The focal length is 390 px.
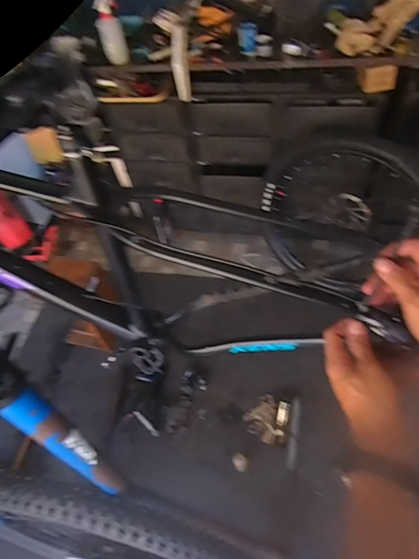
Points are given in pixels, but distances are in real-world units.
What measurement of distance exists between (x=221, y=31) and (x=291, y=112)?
0.372 metres

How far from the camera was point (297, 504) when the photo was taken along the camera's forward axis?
1.297 metres

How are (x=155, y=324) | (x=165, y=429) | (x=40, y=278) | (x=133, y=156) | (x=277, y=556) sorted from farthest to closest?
(x=133, y=156)
(x=165, y=429)
(x=277, y=556)
(x=155, y=324)
(x=40, y=278)

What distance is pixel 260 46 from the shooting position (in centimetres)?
129.7

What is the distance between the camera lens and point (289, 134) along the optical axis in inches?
59.36

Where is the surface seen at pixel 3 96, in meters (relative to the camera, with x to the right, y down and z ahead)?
(-0.191, -0.170, 0.356)

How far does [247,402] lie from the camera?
5.096ft

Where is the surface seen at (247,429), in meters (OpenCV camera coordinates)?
(0.141, 0.559, 1.468)

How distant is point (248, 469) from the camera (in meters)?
1.390

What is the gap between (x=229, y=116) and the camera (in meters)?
1.499

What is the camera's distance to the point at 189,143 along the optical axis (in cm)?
162.9

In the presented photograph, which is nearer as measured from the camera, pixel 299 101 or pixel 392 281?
pixel 392 281

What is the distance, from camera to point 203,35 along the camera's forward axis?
134.7cm

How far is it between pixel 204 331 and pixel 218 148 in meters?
0.839

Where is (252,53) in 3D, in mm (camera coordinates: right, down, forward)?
(147, -771, 1312)

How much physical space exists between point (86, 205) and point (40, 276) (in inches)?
9.98

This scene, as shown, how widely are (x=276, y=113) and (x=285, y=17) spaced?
1.137 ft

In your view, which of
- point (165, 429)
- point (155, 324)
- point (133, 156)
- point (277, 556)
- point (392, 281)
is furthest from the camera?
point (133, 156)

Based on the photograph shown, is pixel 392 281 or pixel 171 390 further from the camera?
pixel 171 390

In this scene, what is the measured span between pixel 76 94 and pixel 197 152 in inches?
53.18

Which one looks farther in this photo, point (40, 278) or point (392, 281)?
point (40, 278)

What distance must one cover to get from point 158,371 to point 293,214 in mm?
858

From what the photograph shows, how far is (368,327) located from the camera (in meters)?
0.485
